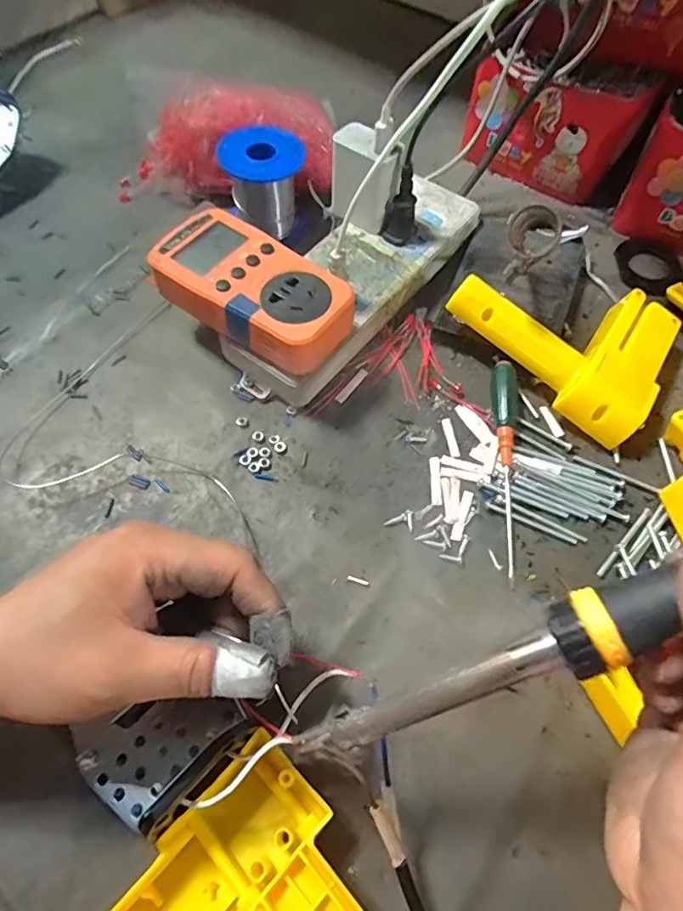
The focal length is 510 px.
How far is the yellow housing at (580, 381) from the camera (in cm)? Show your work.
Endpoints: (466, 276), (650, 413)
Actual size ≈ 16.0 cm
Size in pixels = √((650 − 466)² + (413 − 276)²) = 229 px
Distance from the camera = focal length × actual size ÷ size in pixels = 510 × 16.0 ÷ 229 = 35.6 cm
